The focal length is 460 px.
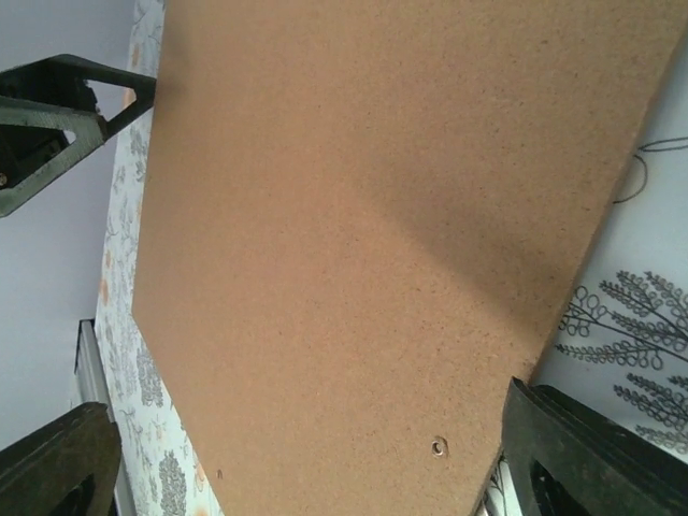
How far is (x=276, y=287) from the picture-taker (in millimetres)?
182

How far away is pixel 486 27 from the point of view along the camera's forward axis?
111mm

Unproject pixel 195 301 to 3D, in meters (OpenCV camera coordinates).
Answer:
(-0.084, 0.025, 0.254)

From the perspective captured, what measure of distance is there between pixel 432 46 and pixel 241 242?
0.121 meters

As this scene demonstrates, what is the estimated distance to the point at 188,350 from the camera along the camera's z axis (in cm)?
26.2

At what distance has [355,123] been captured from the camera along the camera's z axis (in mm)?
147

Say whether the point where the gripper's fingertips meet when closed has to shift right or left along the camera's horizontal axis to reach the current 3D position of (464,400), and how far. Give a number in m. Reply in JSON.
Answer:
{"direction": "right", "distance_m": 0.035}

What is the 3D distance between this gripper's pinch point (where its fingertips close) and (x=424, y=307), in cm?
4.5

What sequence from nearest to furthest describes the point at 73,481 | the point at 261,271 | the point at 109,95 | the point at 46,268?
the point at 73,481 → the point at 261,271 → the point at 109,95 → the point at 46,268

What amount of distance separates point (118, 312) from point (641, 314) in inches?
16.76

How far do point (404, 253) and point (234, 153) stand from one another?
0.120 meters

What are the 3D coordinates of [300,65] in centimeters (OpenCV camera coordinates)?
(-1.7, -7.2, 17.2)

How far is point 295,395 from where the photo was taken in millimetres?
171

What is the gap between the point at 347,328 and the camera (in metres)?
0.147

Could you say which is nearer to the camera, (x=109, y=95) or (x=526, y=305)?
(x=526, y=305)

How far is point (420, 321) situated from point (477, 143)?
0.155 ft

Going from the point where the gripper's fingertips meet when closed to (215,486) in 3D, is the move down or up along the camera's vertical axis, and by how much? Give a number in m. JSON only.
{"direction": "down", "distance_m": 0.082}

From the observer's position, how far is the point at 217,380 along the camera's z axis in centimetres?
22.7

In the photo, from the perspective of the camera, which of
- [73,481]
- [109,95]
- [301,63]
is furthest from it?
[109,95]

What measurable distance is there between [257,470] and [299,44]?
0.568 feet

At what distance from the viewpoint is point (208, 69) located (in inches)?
9.55

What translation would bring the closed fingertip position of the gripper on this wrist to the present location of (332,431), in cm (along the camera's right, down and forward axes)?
(0.2, 2.3, 5.8)

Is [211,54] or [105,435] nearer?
[105,435]

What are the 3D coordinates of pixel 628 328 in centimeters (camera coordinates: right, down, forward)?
(5.1, 1.3, 8.7)

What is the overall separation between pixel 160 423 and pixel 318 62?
0.264 m

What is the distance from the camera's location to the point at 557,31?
0.320 ft
